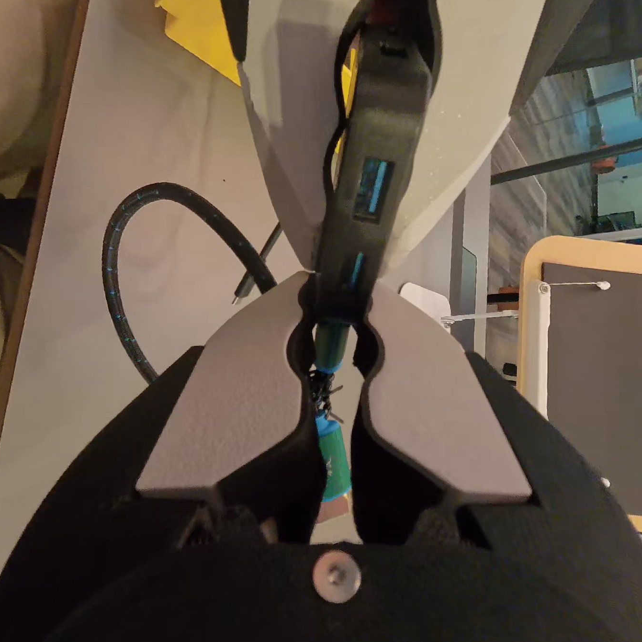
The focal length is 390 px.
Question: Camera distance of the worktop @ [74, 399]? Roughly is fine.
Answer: roughly 10 inches

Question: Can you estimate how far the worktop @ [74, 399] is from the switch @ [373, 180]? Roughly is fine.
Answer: roughly 10 inches

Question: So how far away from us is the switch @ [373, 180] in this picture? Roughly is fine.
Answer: roughly 3 inches

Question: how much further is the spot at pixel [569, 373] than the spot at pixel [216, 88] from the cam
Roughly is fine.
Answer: roughly 5 inches

